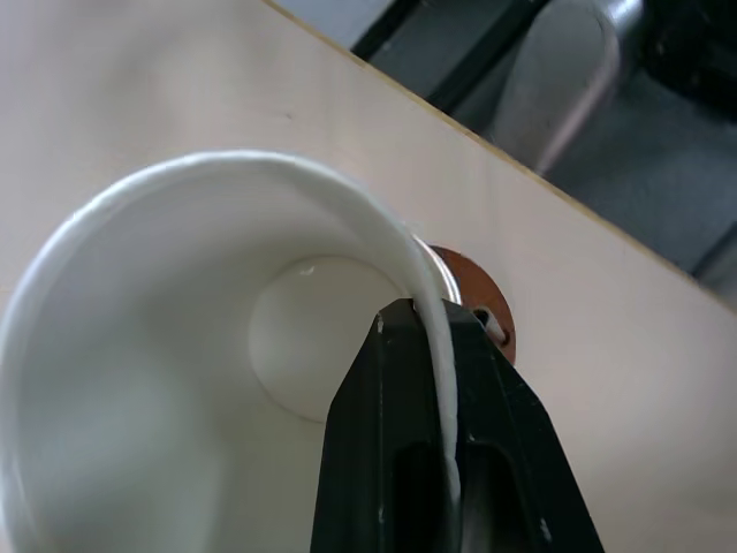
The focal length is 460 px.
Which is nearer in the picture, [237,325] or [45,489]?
[45,489]

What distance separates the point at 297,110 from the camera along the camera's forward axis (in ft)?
0.96

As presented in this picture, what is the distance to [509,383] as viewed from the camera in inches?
2.52

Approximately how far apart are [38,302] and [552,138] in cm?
50.8

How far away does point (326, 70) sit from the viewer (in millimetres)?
292

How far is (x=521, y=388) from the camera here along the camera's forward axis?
6.4cm

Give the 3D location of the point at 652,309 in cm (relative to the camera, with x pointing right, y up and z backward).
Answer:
(13.7, -1.5, -21.6)

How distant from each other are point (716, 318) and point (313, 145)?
23.5cm

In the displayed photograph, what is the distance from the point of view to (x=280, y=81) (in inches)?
11.87

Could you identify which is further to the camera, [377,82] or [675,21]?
[675,21]

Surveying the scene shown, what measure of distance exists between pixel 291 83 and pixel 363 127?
0.06 meters

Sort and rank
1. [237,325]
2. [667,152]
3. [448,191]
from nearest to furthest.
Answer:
[237,325] < [448,191] < [667,152]

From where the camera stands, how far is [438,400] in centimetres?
6.1

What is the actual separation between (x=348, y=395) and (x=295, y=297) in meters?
0.07

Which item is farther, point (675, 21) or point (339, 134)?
point (675, 21)

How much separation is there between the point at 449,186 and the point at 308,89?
0.384 feet

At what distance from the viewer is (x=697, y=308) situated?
0.21m

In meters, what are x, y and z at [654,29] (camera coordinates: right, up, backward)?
(0.246, 0.215, -0.385)

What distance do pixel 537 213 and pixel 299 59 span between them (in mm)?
185

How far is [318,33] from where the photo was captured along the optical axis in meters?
0.30

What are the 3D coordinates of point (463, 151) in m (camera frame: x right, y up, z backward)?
(0.054, 0.072, -0.257)

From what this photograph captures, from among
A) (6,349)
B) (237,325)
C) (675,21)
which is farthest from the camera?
(675,21)

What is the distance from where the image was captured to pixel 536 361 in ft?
0.74
